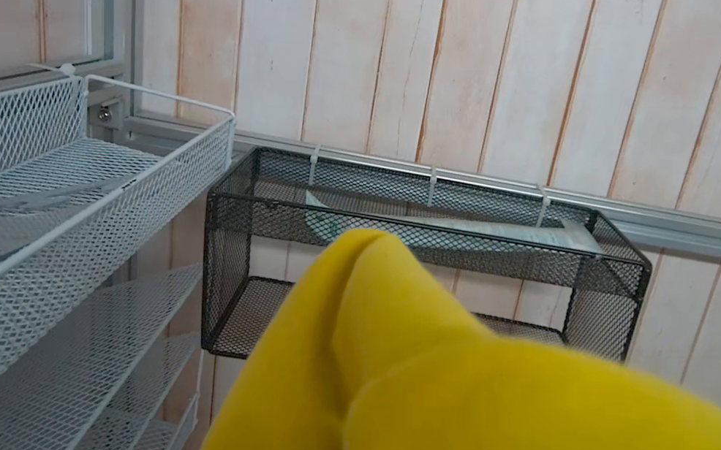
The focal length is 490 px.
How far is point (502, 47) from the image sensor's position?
0.441 m

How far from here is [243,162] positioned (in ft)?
1.387

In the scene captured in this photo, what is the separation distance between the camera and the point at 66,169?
0.350 metres

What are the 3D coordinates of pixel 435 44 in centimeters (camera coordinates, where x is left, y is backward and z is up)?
(-7.1, -44.4, 16.0)

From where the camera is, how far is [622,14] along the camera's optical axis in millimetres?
422

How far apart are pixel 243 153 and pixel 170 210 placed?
0.517 feet

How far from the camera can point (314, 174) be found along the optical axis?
1.477ft

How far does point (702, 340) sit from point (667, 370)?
5.0 centimetres

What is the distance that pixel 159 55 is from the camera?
465mm

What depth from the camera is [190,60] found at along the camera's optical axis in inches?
18.26

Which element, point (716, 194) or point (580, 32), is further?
point (716, 194)

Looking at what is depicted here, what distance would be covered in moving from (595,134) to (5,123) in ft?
1.582

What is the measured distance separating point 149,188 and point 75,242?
0.055m

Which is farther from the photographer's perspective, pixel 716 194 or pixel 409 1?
pixel 716 194

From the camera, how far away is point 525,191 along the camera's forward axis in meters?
0.463

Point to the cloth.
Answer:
(471, 448)

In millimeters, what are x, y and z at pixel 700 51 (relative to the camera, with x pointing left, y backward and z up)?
(-327, -429, 155)

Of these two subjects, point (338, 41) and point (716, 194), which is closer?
point (338, 41)
